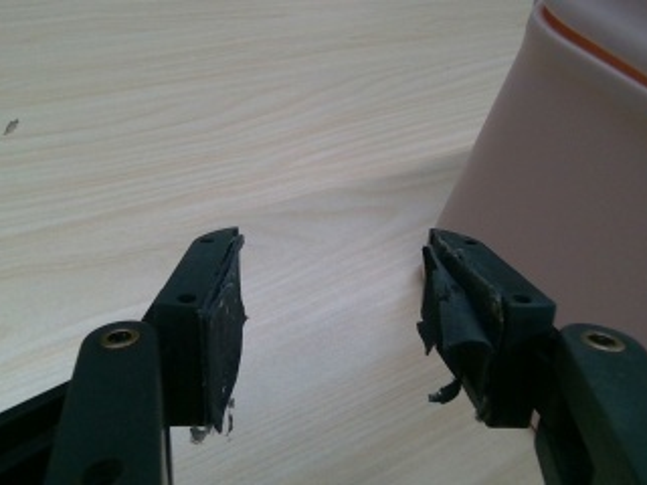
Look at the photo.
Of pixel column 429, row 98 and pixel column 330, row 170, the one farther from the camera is pixel column 429, row 98.
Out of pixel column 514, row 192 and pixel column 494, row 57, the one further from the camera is pixel column 494, row 57.
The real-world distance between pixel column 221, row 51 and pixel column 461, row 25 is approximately 24.7 cm.
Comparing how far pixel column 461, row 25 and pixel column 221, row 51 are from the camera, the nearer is pixel column 221, row 51.
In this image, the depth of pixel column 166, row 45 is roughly 33.7 cm.
